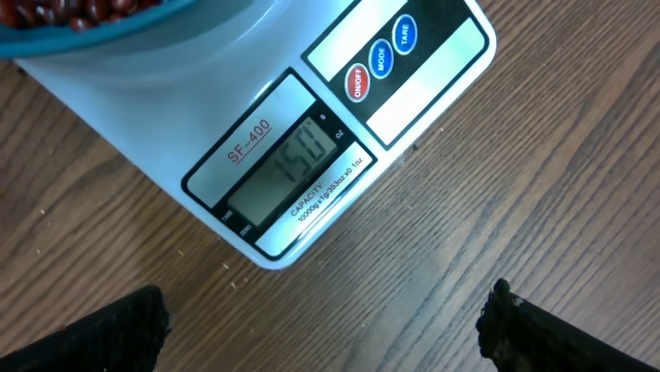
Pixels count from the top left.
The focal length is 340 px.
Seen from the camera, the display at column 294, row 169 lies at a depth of 147 millimeters.
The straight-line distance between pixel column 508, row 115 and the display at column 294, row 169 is 115 millimeters.
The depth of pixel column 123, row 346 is 78 millimeters.
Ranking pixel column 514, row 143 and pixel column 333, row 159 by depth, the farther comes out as pixel column 514, row 143.
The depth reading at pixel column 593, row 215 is 186 millimeters.
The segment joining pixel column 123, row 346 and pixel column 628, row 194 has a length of 244 millimeters.
